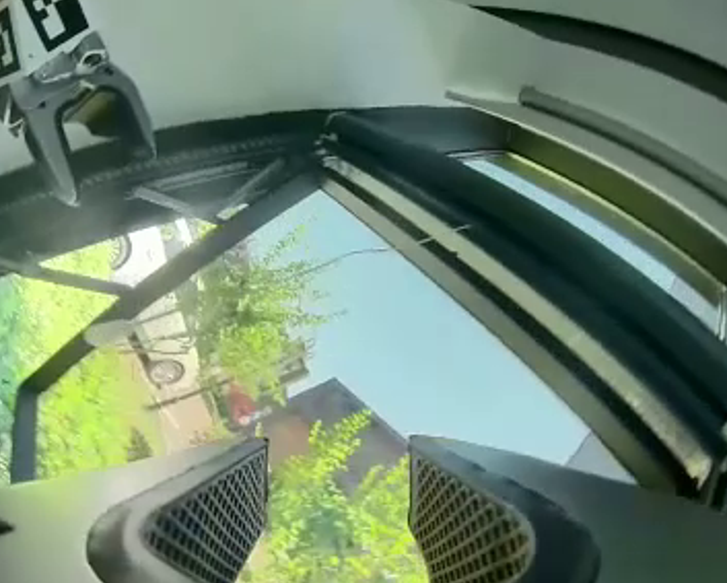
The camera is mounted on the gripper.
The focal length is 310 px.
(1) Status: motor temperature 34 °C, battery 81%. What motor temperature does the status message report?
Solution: 34 °C
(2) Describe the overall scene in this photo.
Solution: The photo shows a tilted view through a dark-framed window on a sunny day, with the two jaws of a gripper at the bottom edge. Outside there are green leaves, grass, a parked vehicle, a roof and a clear blue sky. A long dark rod-like shape runs along the window frame, and a grey clamp-like part with black-and-white markers is at the upper left.
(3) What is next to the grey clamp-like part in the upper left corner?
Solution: Black-and-white square markers
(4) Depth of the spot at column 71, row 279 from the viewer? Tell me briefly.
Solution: Estimated at 40.3 cm.
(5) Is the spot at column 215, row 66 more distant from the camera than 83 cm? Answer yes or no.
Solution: No.
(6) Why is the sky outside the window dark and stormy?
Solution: It isn't; the sky is clear and light blue.
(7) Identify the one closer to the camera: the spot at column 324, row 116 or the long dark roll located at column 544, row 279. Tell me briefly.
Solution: Pretty sure it's the long dark roll located at column 544, row 279.
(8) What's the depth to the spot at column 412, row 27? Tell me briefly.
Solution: The spot at column 412, row 27 sits about 50.5 cm away.
